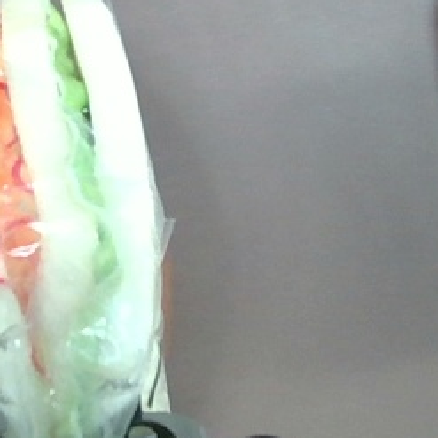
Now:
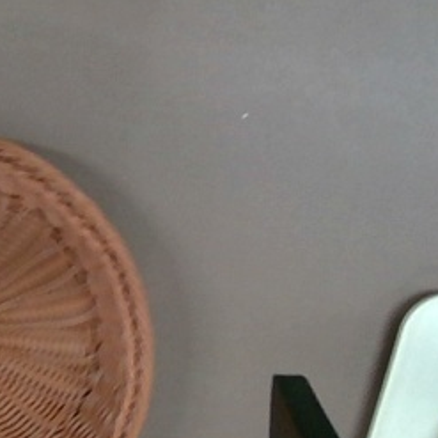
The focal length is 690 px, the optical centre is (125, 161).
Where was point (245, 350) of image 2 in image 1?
[273, 142]
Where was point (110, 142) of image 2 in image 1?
out of view
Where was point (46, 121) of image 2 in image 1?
out of view
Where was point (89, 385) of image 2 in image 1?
hidden
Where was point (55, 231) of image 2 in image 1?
out of view
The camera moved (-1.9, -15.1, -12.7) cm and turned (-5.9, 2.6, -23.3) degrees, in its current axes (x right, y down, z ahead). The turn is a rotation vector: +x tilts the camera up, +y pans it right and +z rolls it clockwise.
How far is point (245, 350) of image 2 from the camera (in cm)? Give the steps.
Same point in image 1: (273, 142)
Lens distortion: small
Without the rotation = (273, 142) rotated by (5.9, -2.6, 23.3) degrees = (252, 127)
Disparity in y = 127 - 350 = -223 px
Pixels from centre = 127 - 161 = -34 px
Depth = (focal length × move down - pixels from centre × move ahead) / disparity = (690 × (-15.1) - (-34) × (-12.7)) / (-223) = (-10419 - 431.8) / (-223) = -10850.8 / (-223) = 48.7 cm
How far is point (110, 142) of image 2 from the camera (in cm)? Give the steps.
Same point in image 1: out of view, so can't triangulate
Estimated depth ≈ 46.9 cm
